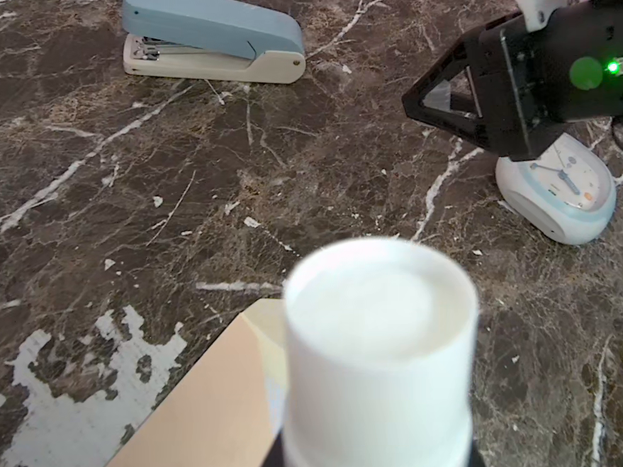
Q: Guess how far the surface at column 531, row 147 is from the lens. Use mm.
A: Approx. 222 millimeters.
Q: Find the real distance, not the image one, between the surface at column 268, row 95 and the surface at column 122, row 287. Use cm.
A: Approx. 19.3 centimeters.
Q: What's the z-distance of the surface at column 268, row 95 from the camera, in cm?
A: Approx. 42.6 centimeters.
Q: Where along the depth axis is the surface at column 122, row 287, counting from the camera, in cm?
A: Approx. 33.1 centimeters.
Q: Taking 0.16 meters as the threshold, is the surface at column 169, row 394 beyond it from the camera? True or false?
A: True.
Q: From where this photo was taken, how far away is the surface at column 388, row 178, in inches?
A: Approx. 15.9 inches.
